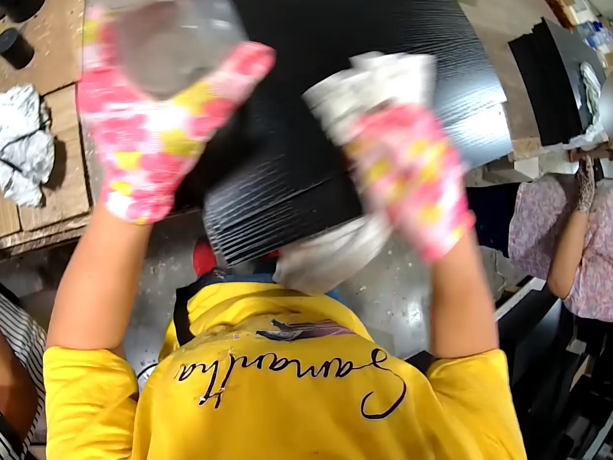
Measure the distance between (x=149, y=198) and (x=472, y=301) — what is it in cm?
29.9

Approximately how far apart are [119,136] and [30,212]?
0.35 metres

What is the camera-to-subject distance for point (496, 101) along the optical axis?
343 millimetres

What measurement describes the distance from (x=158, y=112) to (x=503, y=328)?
1.96 m

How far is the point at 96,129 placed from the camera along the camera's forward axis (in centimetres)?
12.6

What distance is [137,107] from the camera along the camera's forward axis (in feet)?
0.41

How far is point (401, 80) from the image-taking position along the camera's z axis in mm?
250

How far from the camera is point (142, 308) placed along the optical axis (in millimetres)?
1101

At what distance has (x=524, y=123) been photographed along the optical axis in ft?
1.99

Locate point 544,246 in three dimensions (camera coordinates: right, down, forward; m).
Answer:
(0.696, 0.043, 0.682)

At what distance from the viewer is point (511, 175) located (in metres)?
1.49

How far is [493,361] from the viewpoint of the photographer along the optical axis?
265mm

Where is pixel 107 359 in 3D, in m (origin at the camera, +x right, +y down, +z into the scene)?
(-0.176, 0.118, 0.215)

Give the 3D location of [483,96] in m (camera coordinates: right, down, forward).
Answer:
(0.246, -0.177, 0.335)

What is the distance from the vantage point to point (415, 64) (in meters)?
0.26

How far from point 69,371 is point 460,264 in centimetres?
34.9
